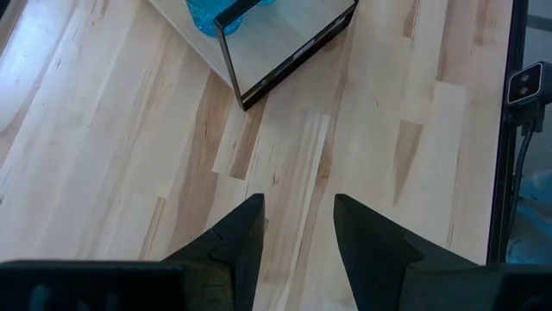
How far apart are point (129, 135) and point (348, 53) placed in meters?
0.320

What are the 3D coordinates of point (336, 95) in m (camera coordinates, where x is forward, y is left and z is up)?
(0.384, -0.081, 0.086)

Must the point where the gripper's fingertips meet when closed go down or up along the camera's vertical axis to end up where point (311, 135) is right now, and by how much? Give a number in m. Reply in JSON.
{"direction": "up", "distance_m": 0.049}

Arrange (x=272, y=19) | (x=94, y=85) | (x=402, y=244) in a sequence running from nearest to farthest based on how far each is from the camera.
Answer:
1. (x=402, y=244)
2. (x=272, y=19)
3. (x=94, y=85)

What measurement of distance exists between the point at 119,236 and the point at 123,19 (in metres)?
0.306

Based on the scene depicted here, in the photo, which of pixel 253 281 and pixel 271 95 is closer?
pixel 253 281

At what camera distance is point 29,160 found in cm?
36.2

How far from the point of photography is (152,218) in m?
0.349

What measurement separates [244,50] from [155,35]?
0.150 metres

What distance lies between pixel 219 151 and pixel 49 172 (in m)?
0.222

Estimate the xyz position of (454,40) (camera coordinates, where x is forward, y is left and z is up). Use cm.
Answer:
(40.2, -25.6, 17.1)

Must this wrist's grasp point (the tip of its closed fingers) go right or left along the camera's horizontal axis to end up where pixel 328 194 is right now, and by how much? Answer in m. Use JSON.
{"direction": "right", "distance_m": 0.054}

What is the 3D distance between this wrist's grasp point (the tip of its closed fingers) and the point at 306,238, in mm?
251

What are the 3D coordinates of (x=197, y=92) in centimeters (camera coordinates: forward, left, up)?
(38.3, 11.1, 8.9)

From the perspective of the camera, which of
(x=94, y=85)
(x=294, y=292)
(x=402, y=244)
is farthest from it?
(x=94, y=85)

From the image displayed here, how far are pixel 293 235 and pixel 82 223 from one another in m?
0.266

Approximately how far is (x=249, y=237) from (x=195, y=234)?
30.0cm

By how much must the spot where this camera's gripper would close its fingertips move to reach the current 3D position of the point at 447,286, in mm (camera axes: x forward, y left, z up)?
(-62, -19, -3)

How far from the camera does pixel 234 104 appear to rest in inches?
14.95

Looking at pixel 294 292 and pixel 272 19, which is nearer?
pixel 294 292

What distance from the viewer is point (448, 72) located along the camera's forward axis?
1.286 feet

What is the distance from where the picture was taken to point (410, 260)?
0.198 feet

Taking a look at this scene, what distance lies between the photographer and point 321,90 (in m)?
0.385

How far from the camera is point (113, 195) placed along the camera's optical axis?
355 millimetres

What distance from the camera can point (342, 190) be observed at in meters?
0.358

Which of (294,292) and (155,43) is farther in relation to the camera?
(155,43)

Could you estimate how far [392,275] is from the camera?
6.5 centimetres
